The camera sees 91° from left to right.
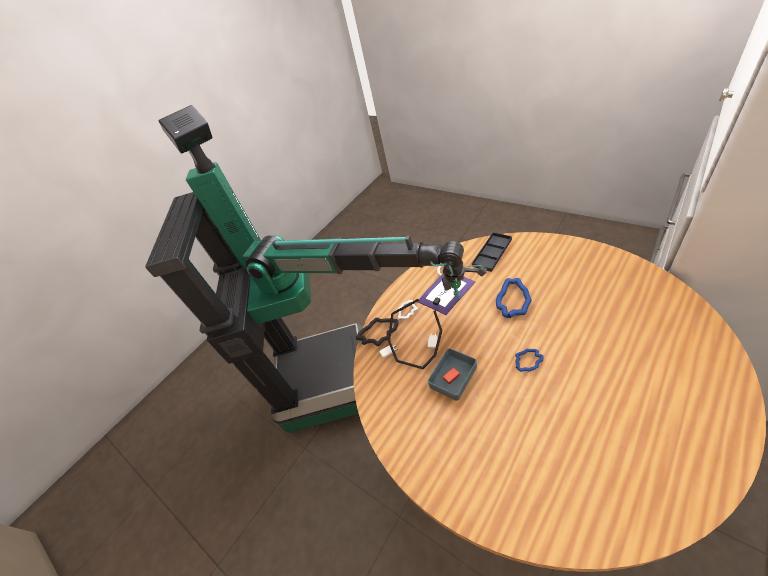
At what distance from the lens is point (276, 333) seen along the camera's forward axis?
2.009 metres

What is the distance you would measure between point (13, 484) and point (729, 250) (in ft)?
11.073

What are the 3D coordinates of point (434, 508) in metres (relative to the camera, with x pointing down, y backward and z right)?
(0.600, -1.028, 0.137)

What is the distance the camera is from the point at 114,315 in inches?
84.78

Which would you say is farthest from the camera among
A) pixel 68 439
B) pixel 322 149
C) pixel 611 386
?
pixel 322 149

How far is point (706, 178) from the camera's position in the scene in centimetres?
117.9

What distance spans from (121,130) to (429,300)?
5.972 feet

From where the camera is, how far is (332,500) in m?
1.777

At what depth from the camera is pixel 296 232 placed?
3.094 metres

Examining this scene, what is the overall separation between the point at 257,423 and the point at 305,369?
46.3cm

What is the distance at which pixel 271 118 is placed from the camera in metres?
2.603

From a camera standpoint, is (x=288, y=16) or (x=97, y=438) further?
(x=288, y=16)

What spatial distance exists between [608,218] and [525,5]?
1.454 m

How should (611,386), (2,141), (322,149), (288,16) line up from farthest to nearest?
1. (322,149)
2. (288,16)
3. (2,141)
4. (611,386)

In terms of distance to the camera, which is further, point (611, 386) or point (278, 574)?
point (278, 574)

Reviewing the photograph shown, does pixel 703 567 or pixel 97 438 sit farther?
pixel 97 438

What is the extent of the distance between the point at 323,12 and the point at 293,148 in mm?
963

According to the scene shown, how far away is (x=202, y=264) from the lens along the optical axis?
8.208 ft

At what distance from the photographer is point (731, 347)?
115.7 cm

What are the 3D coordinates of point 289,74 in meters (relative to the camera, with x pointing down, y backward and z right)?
(-1.479, -2.617, -0.655)

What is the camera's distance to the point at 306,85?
2.757 metres

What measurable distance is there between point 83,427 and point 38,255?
1.045 m

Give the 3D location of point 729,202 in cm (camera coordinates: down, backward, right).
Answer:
(-25.7, -113.6, 103.9)
